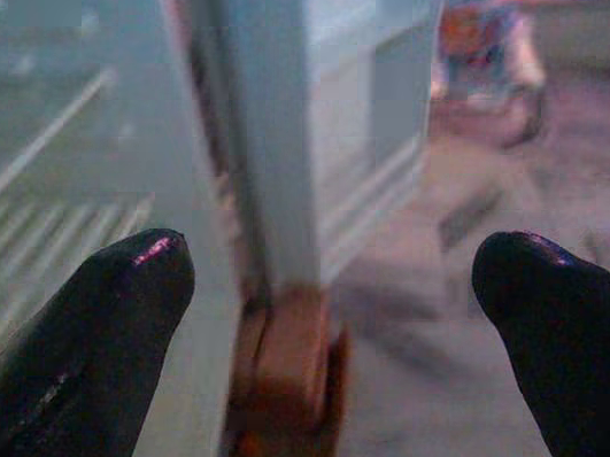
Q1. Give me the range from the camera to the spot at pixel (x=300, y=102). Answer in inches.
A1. Looks like 21.0 inches.

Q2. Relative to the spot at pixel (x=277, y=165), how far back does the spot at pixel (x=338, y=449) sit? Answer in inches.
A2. 8.8 inches.

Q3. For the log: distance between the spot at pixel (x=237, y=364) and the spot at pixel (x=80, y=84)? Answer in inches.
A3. It comes to 17.8 inches.

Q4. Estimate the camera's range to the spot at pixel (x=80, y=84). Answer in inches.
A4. I'd say 19.1 inches.

